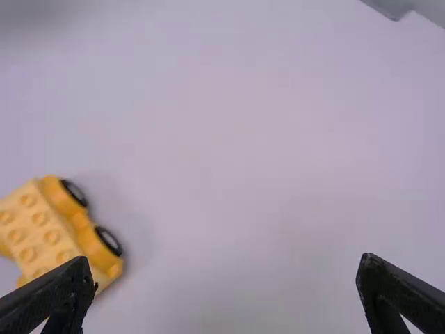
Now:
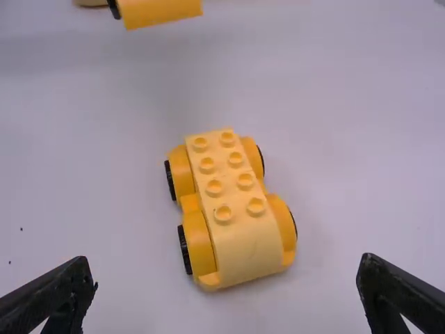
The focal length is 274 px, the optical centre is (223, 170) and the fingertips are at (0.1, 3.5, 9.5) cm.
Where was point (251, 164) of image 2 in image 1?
[56, 211]
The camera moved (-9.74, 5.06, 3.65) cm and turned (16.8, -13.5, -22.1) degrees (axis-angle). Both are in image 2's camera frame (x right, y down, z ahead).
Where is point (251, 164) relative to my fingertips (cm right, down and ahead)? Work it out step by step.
Match in image 1: (56, 211)
Lens distortion: small
With the camera's turn undone = (56, 211) rotated by (-16.8, 13.5, 22.1) degrees = (110, 235)
Parallax in x = 110 - 251 = -141 px
Pixels from centre = 110 - 223 = -113 px
Depth = (focal length · move right - pixels from centre · move ahead) / parallax = (274 · (-9.74) - (-113) · 3.65) / (-141) = (-2668.76 - (-412.45)) / (-141) = -2256.31 / (-141) = 16.0 cm
Right of the camera = (x - centre x) · depth / focal length = (251 - 223) · 16.0 / 274 = 1.6 cm
Down from the camera = (y - centre y) · depth / focal length = (164 - 170) · 16.0 / 274 = -0.4 cm
Offset = (right, down, depth) - fingertips = (1.6, -0.4, 16.0) - (0.1, 3.5, 9.5) = (1.5, -3.9, 6.5) cm
Between the fingers? no
